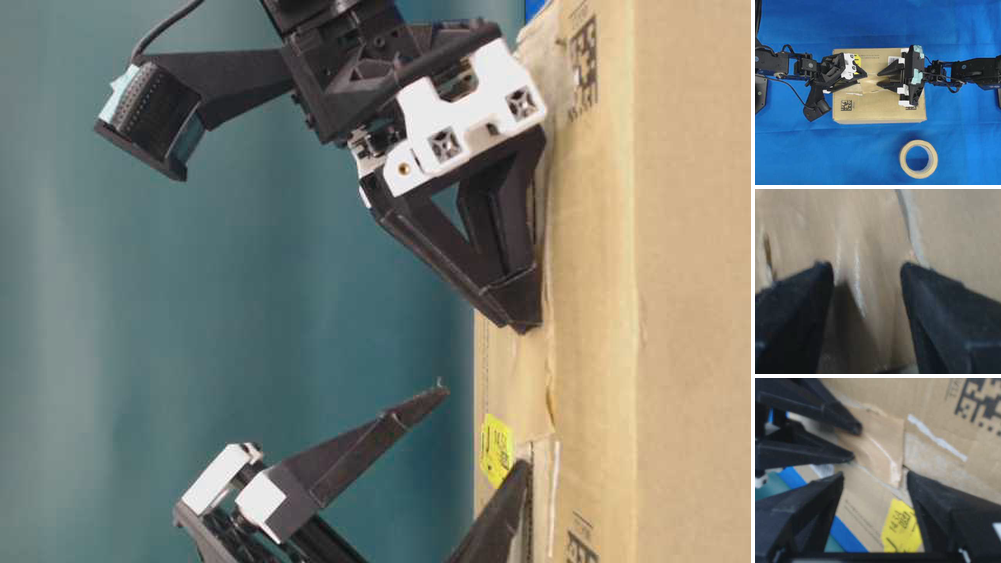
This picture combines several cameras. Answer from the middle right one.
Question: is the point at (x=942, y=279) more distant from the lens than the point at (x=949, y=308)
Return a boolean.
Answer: true

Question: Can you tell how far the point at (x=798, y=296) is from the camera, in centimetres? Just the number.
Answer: 12.2

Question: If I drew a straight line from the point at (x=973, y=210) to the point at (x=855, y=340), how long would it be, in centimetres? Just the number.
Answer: 6.8

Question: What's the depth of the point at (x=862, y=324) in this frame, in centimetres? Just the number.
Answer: 16.3

